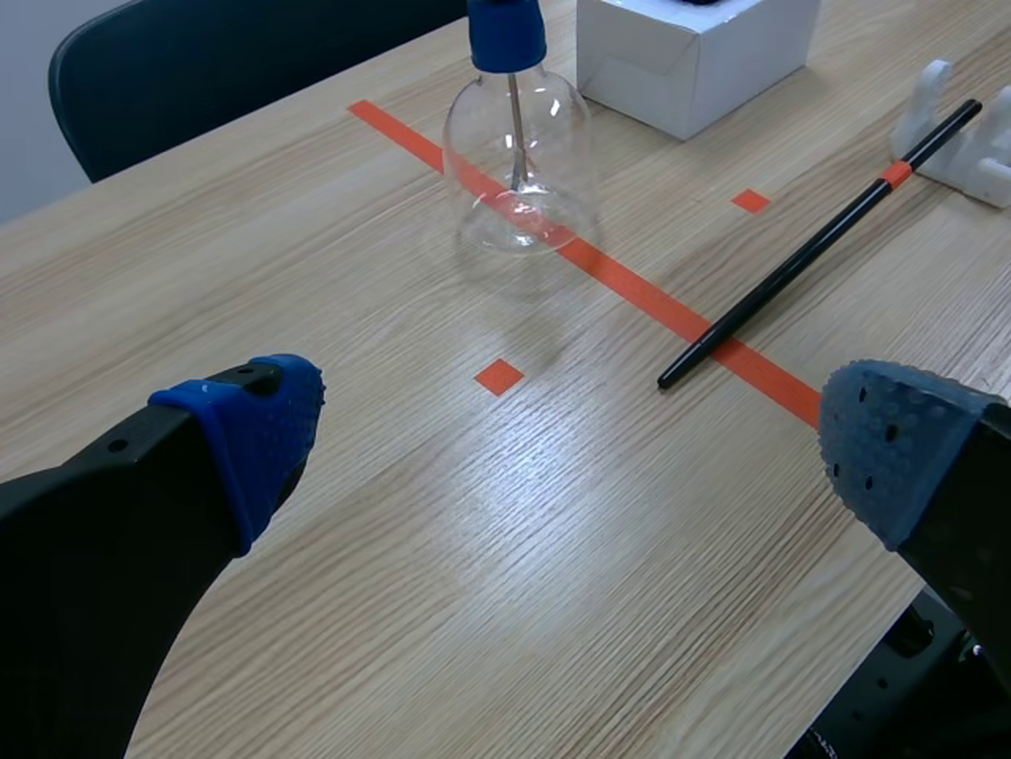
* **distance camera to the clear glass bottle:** 0.350 m
